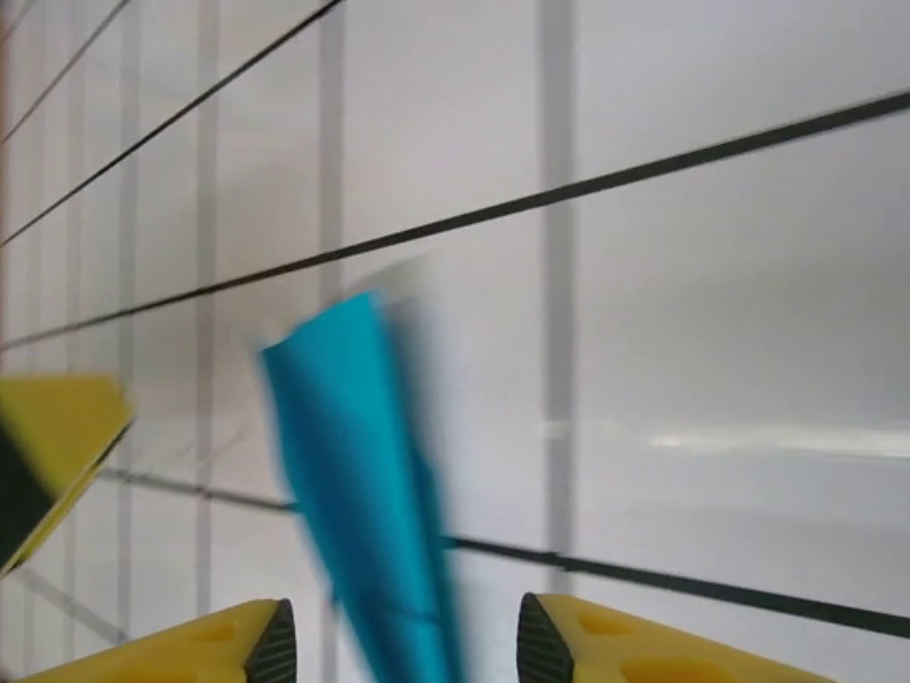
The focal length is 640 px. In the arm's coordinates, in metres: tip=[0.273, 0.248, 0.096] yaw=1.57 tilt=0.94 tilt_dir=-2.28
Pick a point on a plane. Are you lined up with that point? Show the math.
Plane: at (362, 533)
Spot straight below the gripper: (666, 556)
Error right in the image ~ -0.099 m
Error up in the image ~ -0.001 m
Image right, in the arm's axes = (cos(yaw), sin(yaw)) = (cos(1.57), sin(1.57)) = (0.001, 1.000)
Image up, in the arm's axes = (-sin(yaw), cos(yaw)) = (-1.000, 0.001)
Move = error right * image right + error up * image up = -0.099 * (0.001, 1.000) + (-0.001) * (-1.000, 0.001) = (0.001, -0.099) m
Goal = tip + move = (0.273, 0.248) + (0.001, -0.099) = (0.274, 0.149) m
Distance to move = sqrt(0.001**2 + (-0.099)**2) = 0.099 m
Lined up (within 0.02 m)? 0.099 >= 0.02, so no
